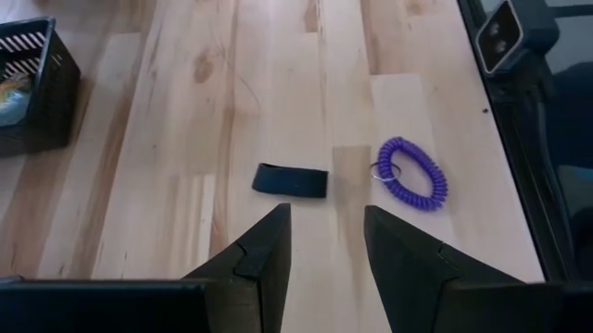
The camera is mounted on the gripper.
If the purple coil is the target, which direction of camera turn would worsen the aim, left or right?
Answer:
left
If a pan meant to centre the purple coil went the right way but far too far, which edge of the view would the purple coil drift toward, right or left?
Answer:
left
